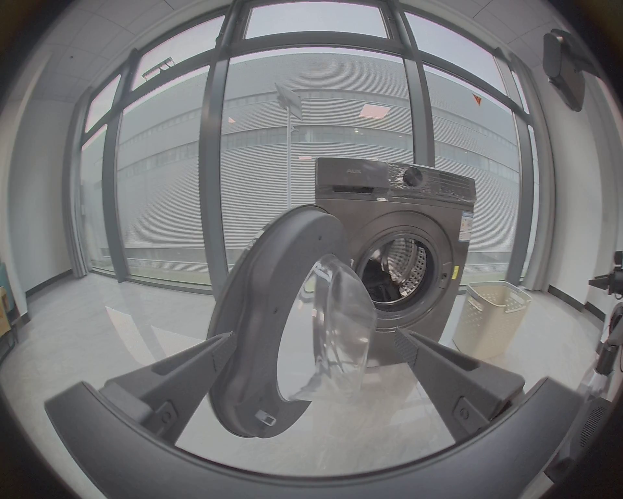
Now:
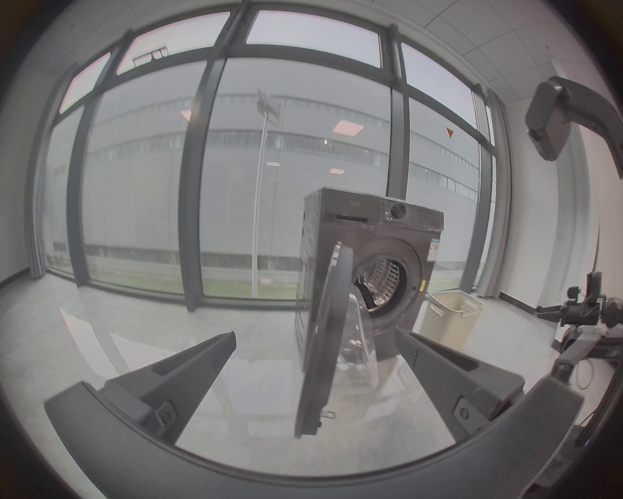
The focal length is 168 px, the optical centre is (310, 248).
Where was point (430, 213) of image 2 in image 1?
[456, 179]
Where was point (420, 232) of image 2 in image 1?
[445, 203]
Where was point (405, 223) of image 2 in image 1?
[423, 191]
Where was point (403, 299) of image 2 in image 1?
[431, 289]
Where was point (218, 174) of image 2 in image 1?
[237, 170]
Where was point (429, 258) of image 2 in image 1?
[462, 238]
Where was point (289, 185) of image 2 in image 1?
[306, 173]
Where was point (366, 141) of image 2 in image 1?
[384, 118]
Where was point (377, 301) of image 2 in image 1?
[404, 293]
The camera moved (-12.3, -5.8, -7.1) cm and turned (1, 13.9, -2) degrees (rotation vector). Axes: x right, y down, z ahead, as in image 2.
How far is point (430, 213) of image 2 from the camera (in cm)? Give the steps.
In image 1: (456, 179)
Lens distortion: too large to triangulate
Estimated depth ~ 61.2 cm
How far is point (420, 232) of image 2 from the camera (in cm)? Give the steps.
In image 1: (445, 203)
Lens distortion: too large to triangulate
Estimated depth ~ 61.6 cm
